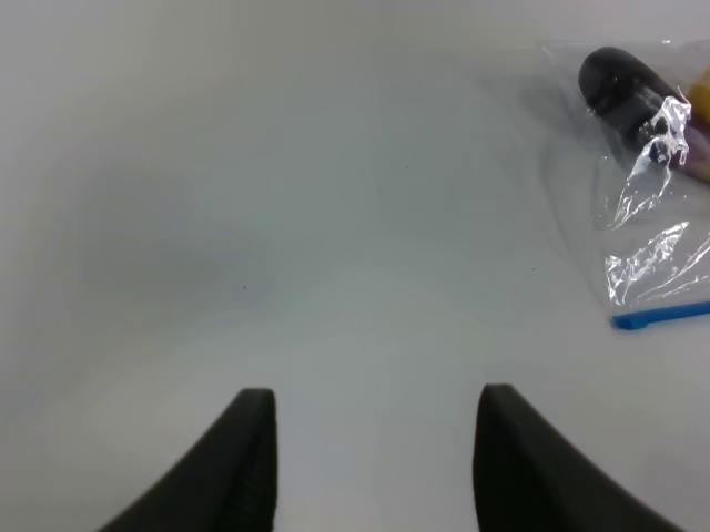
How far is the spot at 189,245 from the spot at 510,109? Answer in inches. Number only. 11
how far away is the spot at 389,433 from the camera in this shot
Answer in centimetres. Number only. 39
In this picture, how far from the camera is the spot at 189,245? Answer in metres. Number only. 0.46
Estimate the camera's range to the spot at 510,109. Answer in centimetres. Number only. 56
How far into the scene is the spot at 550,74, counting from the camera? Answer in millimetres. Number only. 591
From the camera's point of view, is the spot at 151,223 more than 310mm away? Yep.
